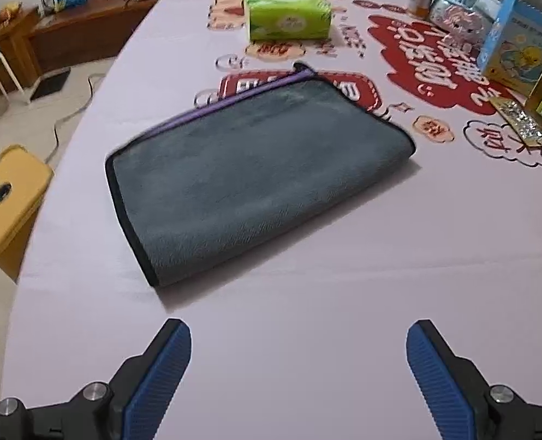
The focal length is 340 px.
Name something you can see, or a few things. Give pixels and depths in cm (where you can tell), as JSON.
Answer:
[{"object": "green tissue box", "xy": [286, 16], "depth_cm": 46.0}, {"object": "yellow stool", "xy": [3, 200]}, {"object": "grey towel", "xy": [259, 173], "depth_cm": 32.1}, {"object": "pink tablecloth", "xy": [325, 359], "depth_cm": 23.9}]

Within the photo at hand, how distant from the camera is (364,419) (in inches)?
8.35

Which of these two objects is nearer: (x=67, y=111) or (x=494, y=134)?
(x=494, y=134)

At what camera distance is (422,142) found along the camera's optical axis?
14.74 inches

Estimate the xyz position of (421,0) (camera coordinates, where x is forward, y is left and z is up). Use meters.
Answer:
(0.573, -0.319, 0.494)

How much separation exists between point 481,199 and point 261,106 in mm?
278

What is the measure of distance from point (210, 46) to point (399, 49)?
32.4 cm

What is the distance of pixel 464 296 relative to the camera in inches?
10.46

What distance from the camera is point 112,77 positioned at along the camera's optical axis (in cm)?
44.5

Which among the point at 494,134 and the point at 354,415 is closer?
the point at 354,415

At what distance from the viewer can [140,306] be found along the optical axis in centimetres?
25.9

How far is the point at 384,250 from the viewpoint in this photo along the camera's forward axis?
29.1cm

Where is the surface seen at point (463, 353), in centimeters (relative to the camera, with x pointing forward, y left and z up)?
(23.7, -16.4, -11.3)

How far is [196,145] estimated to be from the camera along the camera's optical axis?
345 mm

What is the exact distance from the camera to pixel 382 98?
41.8 centimetres

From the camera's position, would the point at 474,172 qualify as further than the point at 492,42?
No

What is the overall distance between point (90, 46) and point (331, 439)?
7.694 feet

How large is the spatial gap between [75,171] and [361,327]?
0.35 metres
